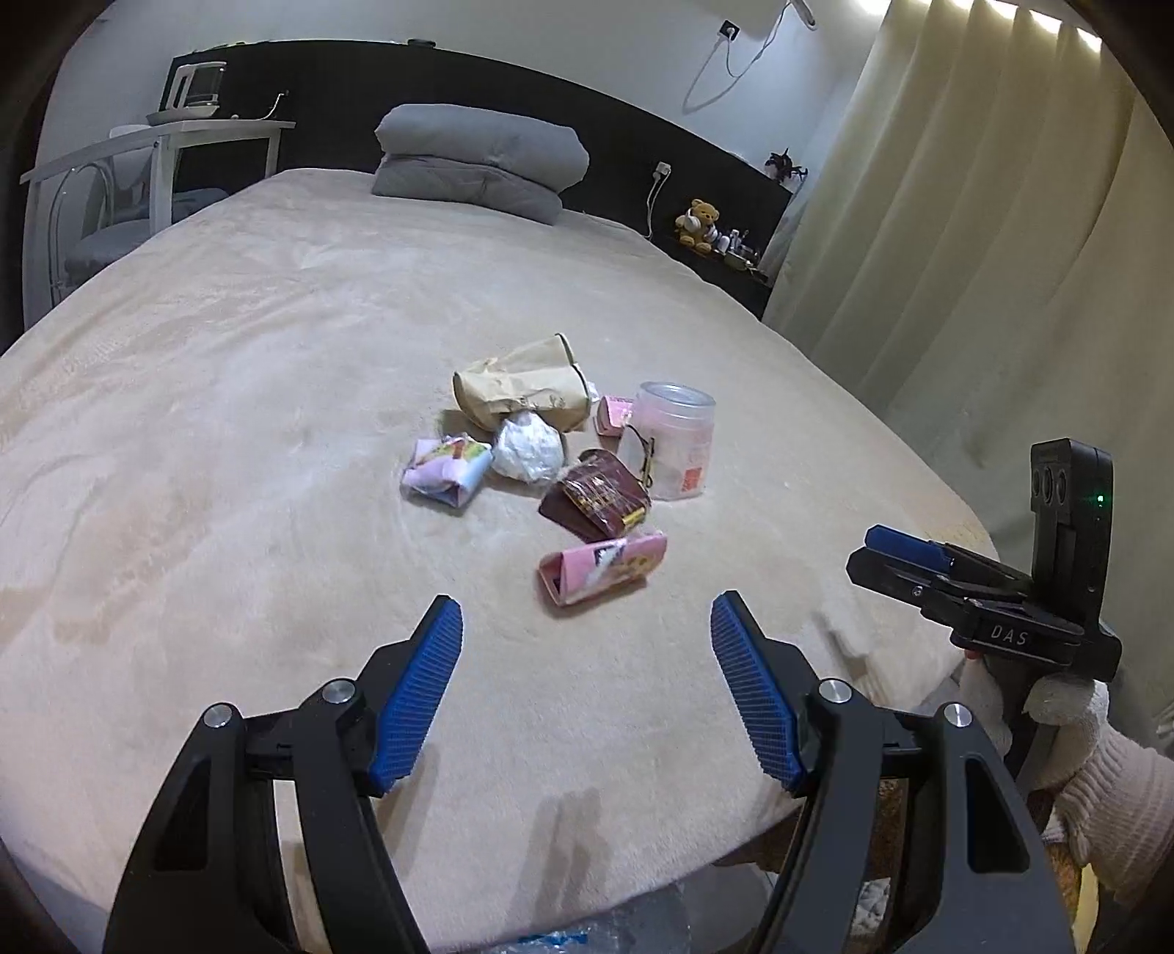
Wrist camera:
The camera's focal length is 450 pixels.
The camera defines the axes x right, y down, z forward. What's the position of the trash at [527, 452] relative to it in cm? (-3.9, -2.3, 28.3)
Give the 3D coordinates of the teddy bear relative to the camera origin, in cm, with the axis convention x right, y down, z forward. (49.2, -122.4, 182.0)
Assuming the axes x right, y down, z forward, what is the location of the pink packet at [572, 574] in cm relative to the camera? (-0.8, 4.1, 21.5)
